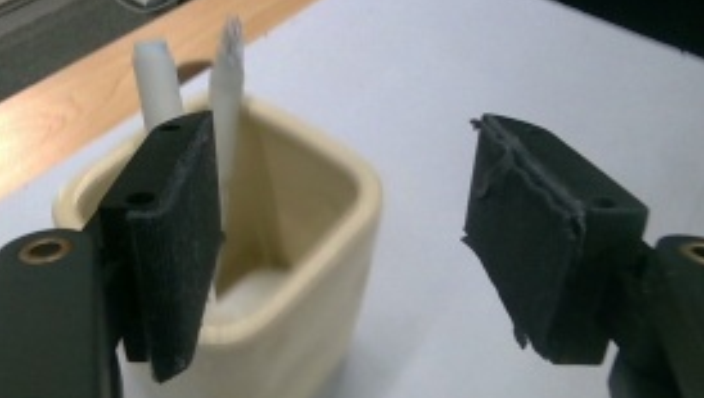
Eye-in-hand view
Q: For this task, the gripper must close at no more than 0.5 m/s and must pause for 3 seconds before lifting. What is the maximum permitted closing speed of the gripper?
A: 0.5 m/s
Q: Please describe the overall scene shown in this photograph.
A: A cream-coloured container with rounded corners stands on a pale surface and holds slender, whitish objects. Dark gripper jaws extend into view from the left and right, with the left one in front of the container. A strip of light wood is visible in the upper left.
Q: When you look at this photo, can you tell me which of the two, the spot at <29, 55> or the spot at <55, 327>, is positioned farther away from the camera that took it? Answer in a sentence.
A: The spot at <29, 55> is the farther one.
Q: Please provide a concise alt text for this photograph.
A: A robotic gripper is positioned over a cream-coloured container holding slender, pale objects.
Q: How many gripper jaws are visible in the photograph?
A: Two gripper jaws are visible.
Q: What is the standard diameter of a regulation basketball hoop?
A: A regulation basketball hoop has an inside diameter of 18 inches, or approximately 46 centimetres.
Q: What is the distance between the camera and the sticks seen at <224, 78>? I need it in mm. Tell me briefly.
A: 176 millimetres.
